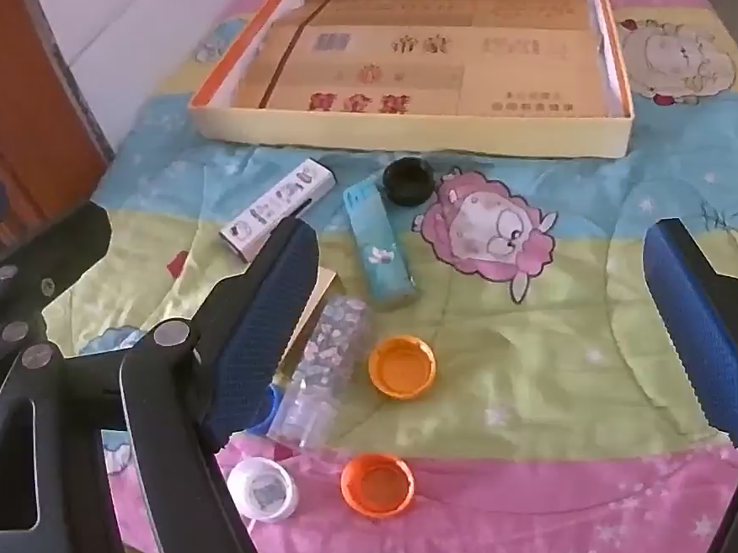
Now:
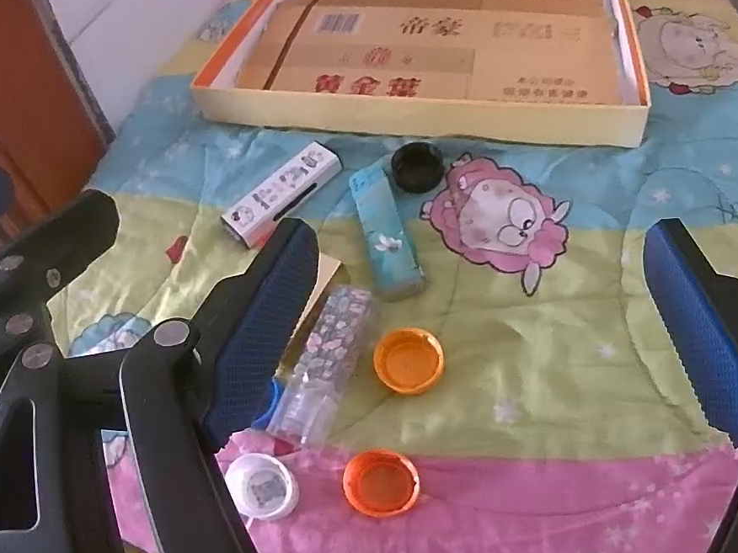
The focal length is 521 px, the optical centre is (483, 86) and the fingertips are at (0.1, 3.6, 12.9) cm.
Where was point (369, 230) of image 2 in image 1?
[363, 243]
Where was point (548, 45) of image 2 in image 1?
[536, 59]
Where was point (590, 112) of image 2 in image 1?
[576, 125]
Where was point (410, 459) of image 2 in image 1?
[405, 461]
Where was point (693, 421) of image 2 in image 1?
[680, 422]
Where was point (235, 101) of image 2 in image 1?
[231, 120]
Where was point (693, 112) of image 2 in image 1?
[678, 123]
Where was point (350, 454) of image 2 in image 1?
[348, 457]
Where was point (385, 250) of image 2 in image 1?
[378, 262]
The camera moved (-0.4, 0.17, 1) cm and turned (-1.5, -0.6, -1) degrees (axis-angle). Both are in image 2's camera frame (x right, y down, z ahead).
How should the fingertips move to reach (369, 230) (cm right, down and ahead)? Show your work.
Match in image 1: (363, 243)
Lens distortion: small
With the camera's turn undone = (363, 243) rotated by (1.5, 0.6, 1) degrees = (367, 226)
Parallax in y = 226 − 230 = -4 px, too small to triangulate
Depth ≈ 25.8 cm
Right of the camera ≈ -5.9 cm
Down from the camera ≈ 7.5 cm
Offset = (right, down, depth) − fingertips = (-5.9, 7.5, 25.8) − (0.1, 3.6, 12.9) = (-6.0, 3.9, 12.9) cm
Would closing now pinch that exact spot? no
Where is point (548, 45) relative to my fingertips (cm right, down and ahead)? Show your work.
Match in image 1: (536, 59)
Lens distortion: small
With the camera's turn undone = (536, 59) rotated by (1.5, 0.6, 1) degrees = (542, 46)
Parallax in x = 542 − 548 = -6 px, too small to triangulate
Depth ≈ 38.3 cm
Right of the camera = (x − centre x) × depth / focal length = (548 − 483) × 38.3 / 521 = 4.8 cm
Down from the camera = (y − centre y) × depth / focal length = (45 − 86) × 38.3 / 521 = -3.0 cm
Offset = (right, down, depth) − fingertips = (4.8, -3.0, 38.3) − (0.1, 3.6, 12.9) = (4.7, -6.6, 25.4) cm
Would closing now pinch that exact spot? no
